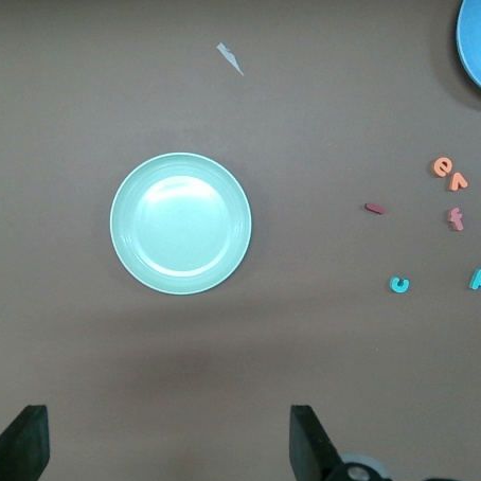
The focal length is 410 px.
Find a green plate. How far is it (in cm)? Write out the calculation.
Position in the image: (180, 223)
Edge pixels: (130, 173), (230, 273)
Size in pixels = √((230 - 130)² + (273 - 173)²) = 141 px
Physical size ≈ 19.9 cm
Depth = focal length × physical size / size in pixels = 410 × 19.9 / 141 = 57.9 cm
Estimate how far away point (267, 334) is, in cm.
61.2
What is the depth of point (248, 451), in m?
0.631
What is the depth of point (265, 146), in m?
0.584
